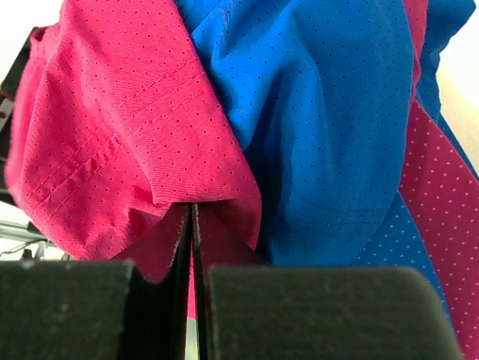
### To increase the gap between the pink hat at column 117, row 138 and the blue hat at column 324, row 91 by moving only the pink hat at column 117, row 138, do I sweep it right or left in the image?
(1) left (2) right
(1)

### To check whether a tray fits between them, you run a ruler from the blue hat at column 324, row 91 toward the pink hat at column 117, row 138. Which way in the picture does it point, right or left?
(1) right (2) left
(2)

